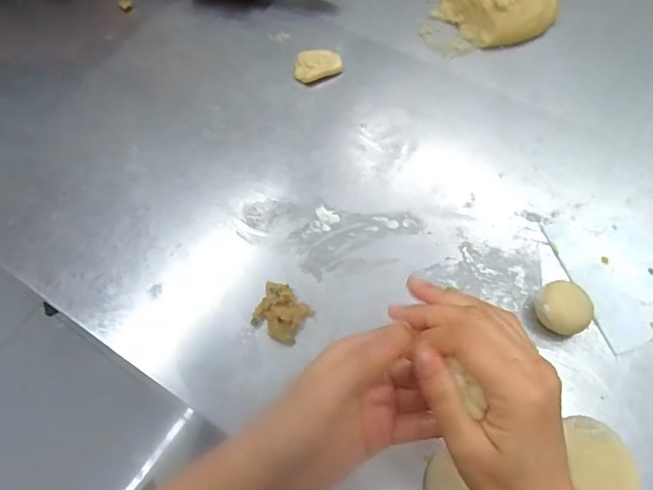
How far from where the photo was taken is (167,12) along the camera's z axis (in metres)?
0.62

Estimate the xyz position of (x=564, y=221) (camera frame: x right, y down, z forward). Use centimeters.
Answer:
(22.6, -2.2, 46.6)

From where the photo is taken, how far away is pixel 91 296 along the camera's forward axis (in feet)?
1.46

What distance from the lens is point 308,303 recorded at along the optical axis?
435 mm

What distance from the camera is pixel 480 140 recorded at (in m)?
0.51

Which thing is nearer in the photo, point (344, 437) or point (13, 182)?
point (344, 437)

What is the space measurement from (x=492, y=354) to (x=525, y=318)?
20.9 centimetres

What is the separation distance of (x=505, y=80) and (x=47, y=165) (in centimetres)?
50.1

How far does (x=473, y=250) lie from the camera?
457 millimetres

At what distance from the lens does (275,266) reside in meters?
0.45

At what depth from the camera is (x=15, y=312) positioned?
4.080 feet

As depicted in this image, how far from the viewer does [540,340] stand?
1.383 feet

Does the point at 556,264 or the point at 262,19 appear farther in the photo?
the point at 262,19

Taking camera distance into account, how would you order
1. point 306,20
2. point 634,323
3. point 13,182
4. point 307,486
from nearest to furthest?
point 307,486
point 634,323
point 13,182
point 306,20

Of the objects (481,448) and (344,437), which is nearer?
(481,448)

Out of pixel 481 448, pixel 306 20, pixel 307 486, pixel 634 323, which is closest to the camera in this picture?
pixel 481 448

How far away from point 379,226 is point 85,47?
0.43 metres

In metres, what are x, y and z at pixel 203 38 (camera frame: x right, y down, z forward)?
(-0.148, -0.249, 0.593)

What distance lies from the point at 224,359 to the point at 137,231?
157 mm

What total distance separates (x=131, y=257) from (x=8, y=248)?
0.387ft

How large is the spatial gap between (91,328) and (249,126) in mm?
256

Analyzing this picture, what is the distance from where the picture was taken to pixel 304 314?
425 mm

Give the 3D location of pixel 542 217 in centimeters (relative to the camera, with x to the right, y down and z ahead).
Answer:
(20.5, -2.6, 46.9)
